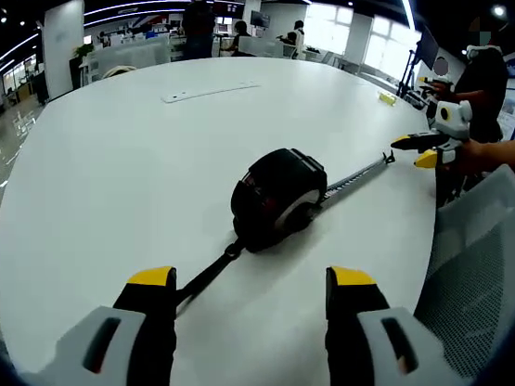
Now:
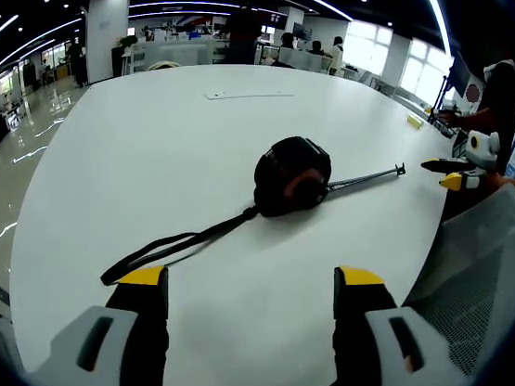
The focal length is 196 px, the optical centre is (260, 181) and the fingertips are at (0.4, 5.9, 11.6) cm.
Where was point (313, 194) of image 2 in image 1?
[306, 215]
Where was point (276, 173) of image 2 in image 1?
[262, 207]
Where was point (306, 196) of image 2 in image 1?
[299, 220]
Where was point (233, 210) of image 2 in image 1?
[213, 249]
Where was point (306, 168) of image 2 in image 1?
[300, 194]
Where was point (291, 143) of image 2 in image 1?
[276, 163]
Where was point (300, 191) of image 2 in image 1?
[292, 218]
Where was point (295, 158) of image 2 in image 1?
[284, 183]
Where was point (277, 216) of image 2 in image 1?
[267, 248]
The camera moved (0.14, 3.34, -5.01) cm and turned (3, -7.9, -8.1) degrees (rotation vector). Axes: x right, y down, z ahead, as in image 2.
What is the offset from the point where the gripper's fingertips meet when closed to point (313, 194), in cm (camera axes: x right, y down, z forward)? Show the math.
In image 1: (306, 215)
Lens distortion: small
With the camera's turn undone = (306, 215) rotated by (-3, 7.9, 8.1) degrees = (330, 236)
Shift in y = 236 - 194 = 42 px
Pixels from centre = 236 - 181 = 55 px
Depth = (focal length * move down - pixels from centre * move ahead) / shift = (196 * 3.34 - 55 * (-5.01)) / 42 = (654.64 - (-275.55)) / 42 = 930.19 / 42 = 22.1 cm
Right of the camera = (x - centre x) * depth / focal length = (313 - 260) * 22.1 / 196 = 6.0 cm
Down from the camera = (y - centre y) * depth / focal length = (194 - 181) * 22.1 / 196 = 1.5 cm
From the fingertips = (right, down, depth) - fingertips = (6.0, 1.5, 22.1) - (0.4, 5.9, 11.6) = (5.6, -4.4, 10.5) cm
Between the fingers? no
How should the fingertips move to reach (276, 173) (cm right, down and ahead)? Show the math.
In image 1: (262, 207)
Lens distortion: small
With the camera's turn undone = (262, 207) rotated by (-3, 7.9, 8.1) degrees = (285, 220)
Shift in y = 220 - 173 = 47 px
Pixels from centre = 220 - 181 = 39 px
Depth = (focal length * move down - pixels from centre * move ahead) / shift = (196 * 3.34 - 39 * (-5.01)) / 47 = (654.64 - (-195.39)) / 47 = 850.03 / 47 = 18.1 cm
Right of the camera = (x - centre x) * depth / focal length = (276 - 260) * 18.1 / 196 = 1.5 cm
Down from the camera = (y - centre y) * depth / focal length = (173 - 181) * 18.1 / 196 = -0.7 cm
From the fingertips = (right, down, depth) - fingertips = (1.5, -0.7, 18.1) - (0.4, 5.9, 11.6) = (1.1, -6.6, 6.5) cm
Between the fingers? no
